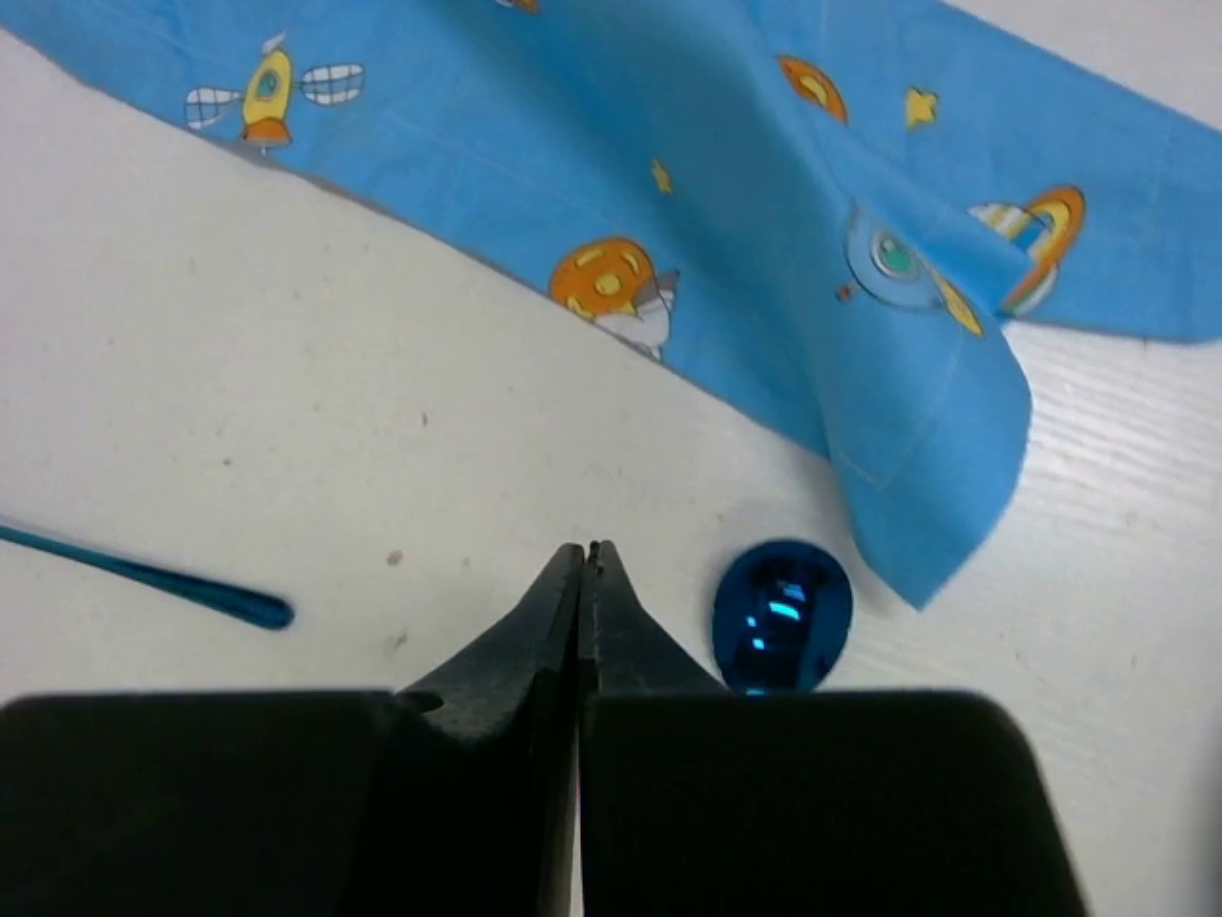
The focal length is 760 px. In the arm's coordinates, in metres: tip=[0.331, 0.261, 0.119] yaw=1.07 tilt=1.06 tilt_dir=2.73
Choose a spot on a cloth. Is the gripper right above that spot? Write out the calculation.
Cloth: pixel (808, 199)
Spot straight below the gripper: (642, 574)
Gap right in the picture ≈ 0.049 m
Gap up in the picture ≈ 0.087 m
Picture right, in the arm's axes = (cos(yaw), sin(yaw)) = (cos(1.07), sin(1.07)) = (0.480, 0.877)
Picture up, in the arm's axes = (-sin(yaw), cos(yaw)) = (-0.877, 0.480)
Move = gap right × picture right + gap up × picture up = 0.049 × (0.480, 0.877) + 0.087 × (-0.877, 0.480) = (-0.053, 0.085) m
Goal = tip + move = (0.331, 0.261) + (-0.053, 0.085) = (0.278, 0.346) m
Distance to move = √((-0.053)² + 0.085²) = 0.100 m
Lined up (within 0.02 m)? 0.100 ≥ 0.02, so no
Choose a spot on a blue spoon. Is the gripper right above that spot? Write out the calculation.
Blue spoon: pixel (260, 610)
Spot straight below the gripper: (642, 574)
Gap right in the picture ≈ -0.130 m
Gap up in the picture ≈ -0.011 m
Picture right, in the arm's axes = (cos(yaw), sin(yaw)) = (cos(1.07), sin(1.07)) = (0.480, 0.877)
Picture up, in the arm's axes = (-sin(yaw), cos(yaw)) = (-0.877, 0.480)
Move = gap right × picture right + gap up × picture up = -0.130 × (0.480, 0.877) + (-0.011) × (-0.877, 0.480) = (-0.053, -0.119) m
Goal = tip + move = (0.331, 0.261) + (-0.053, -0.119) = (0.278, 0.142) m
Distance to move = √((-0.053)² + (-0.119)²) = 0.130 m
Lined up (within 0.02 m)? 0.130 ≥ 0.02, so no
